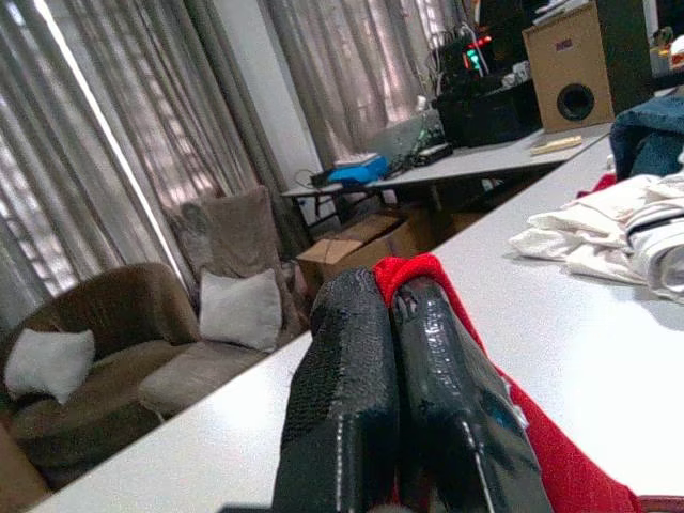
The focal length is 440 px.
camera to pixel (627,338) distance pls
Pixel (627,338) sits about 41.2 centimetres away.
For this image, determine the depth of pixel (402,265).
9.0 centimetres from the camera.
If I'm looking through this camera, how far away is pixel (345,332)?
Roughly 6.8 centimetres from the viewpoint.
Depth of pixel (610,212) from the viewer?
Pixel (610,212) sits about 56.0 centimetres away.
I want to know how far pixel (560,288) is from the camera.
The camera is 53.3 centimetres from pixel (560,288).
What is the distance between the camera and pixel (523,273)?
The camera is 60.3 centimetres from pixel (523,273).
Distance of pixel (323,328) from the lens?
Roughly 7.4 centimetres from the viewpoint.
